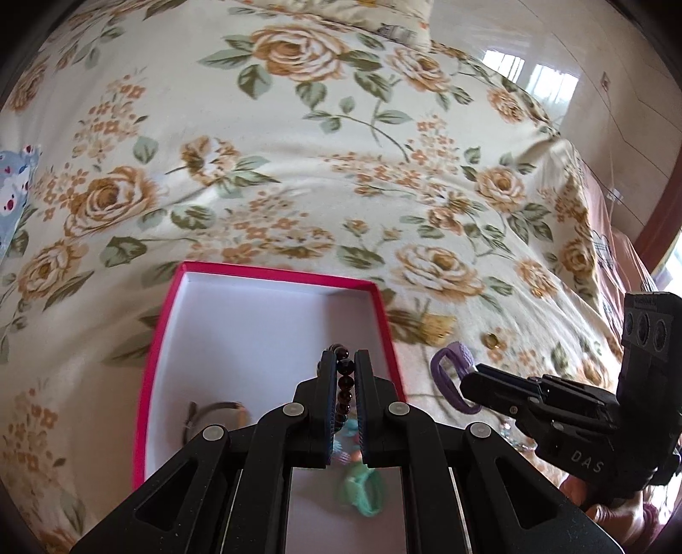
- Is the distance from the camera to the spot at 393,88 greater than the distance to the spot at 321,406? (yes/no)
- Yes
- Report the point-to-point distance between the spot at 321,406 and the spot at 149,144. Report lengths in millimetres. Roughly is fine.
- Roughly 448 mm
- please estimate depth for the spot at 284,131
Report lengths in millimetres. Roughly is fine.
- Roughly 375 mm
- For this image, determine the depth of the spot at 234,436. Report lengths in millimetres. Roughly is fine.
- Roughly 71 mm
